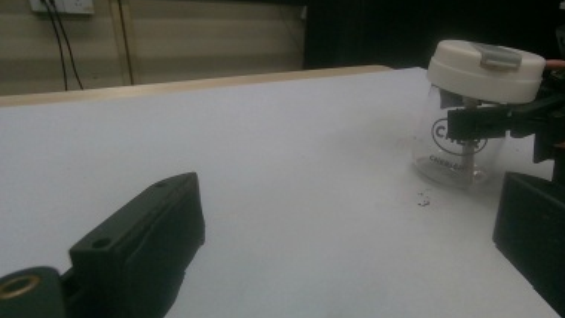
required jaw opening for the white lid - 0.037 m.
the white lid distance from viewpoint - 0.232 m.
